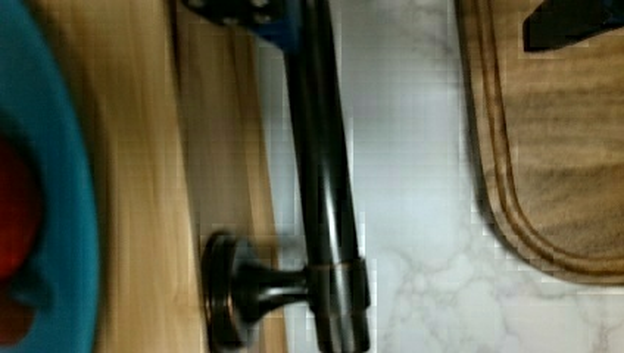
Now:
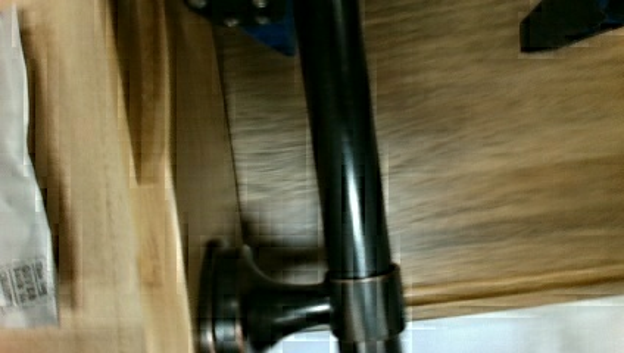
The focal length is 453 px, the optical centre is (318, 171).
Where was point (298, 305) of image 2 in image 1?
moved
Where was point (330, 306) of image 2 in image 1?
moved
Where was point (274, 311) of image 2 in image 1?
moved
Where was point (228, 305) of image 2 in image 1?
moved
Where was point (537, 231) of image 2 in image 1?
out of view
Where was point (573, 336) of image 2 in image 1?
out of view
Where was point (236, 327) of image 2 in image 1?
moved
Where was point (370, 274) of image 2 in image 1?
moved
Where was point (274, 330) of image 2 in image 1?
moved
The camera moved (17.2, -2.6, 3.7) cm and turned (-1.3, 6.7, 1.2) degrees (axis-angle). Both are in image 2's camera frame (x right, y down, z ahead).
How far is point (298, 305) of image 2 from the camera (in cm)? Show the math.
In image 1: it moved, so can't triangulate
Depth by eye ≈ 14.7 cm
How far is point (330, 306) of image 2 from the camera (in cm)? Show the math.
In image 1: it moved, so can't triangulate
Depth by eye ≈ 14.7 cm
